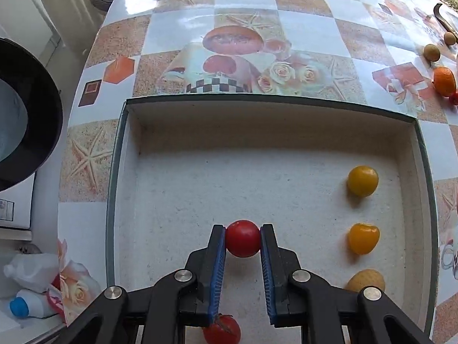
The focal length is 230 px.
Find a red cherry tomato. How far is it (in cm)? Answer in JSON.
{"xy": [242, 236], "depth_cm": 11.4}
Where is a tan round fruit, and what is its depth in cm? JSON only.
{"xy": [365, 278], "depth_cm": 11.8}
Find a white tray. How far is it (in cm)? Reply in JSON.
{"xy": [202, 161], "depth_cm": 15.0}
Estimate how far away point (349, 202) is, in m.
0.151
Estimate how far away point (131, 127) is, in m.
0.131
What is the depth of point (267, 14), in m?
0.196
